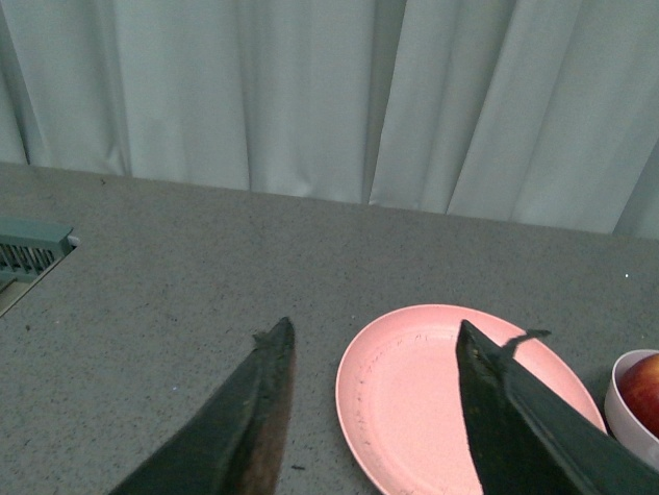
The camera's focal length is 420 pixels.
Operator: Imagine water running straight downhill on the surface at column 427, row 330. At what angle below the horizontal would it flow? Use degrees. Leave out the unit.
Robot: 28
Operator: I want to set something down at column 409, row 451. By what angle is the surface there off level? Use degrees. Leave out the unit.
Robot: 2
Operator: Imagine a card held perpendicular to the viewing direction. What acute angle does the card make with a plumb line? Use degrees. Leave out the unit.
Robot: 35
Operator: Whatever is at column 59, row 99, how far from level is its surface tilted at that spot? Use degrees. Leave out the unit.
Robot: 87
